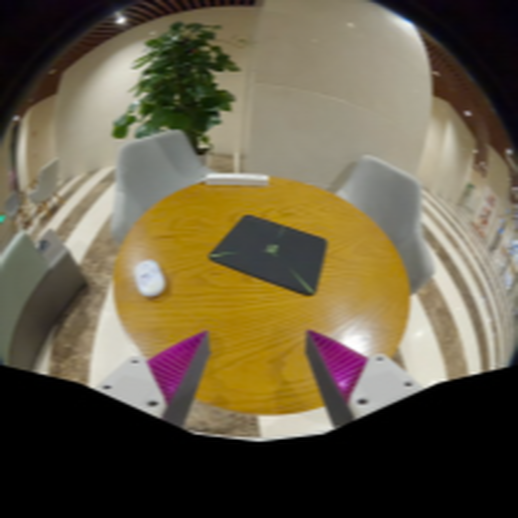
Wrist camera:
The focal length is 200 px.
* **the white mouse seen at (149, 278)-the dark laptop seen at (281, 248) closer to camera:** The white mouse.
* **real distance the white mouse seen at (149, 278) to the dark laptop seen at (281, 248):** 30.7 centimeters.
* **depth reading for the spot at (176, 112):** 120.5 centimeters.
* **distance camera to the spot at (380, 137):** 101.6 centimeters.
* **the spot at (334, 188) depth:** 127.5 centimeters.
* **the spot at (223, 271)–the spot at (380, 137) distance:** 139.0 centimeters.
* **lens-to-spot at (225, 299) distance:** 37.7 centimeters.
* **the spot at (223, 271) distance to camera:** 42.5 centimeters.
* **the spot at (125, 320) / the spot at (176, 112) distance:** 162.9 centimeters.
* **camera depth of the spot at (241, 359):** 29.6 centimeters.
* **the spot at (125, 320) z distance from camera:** 31.2 centimeters.
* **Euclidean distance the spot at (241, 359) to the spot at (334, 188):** 129.2 centimeters.
